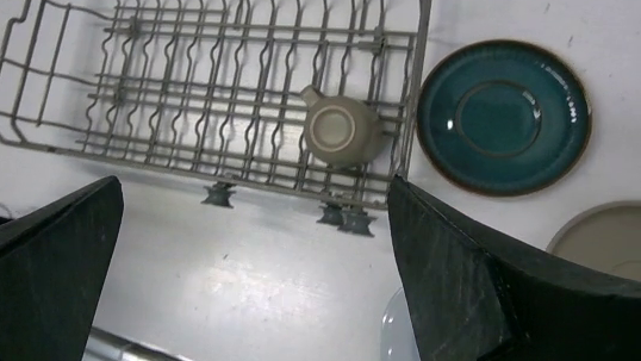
What lateral correction lines the TCP up with the rack at (237, 63), in centimeters? Roughly is fine. Just the number. Use signs: + is right. -3
Which way is the teal plate at (501, 117) from the gripper, left or right? right
